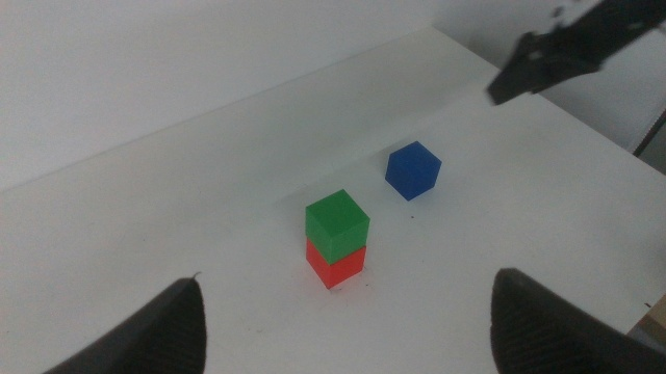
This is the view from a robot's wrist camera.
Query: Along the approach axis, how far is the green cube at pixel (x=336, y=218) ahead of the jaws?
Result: roughly 341 millimetres
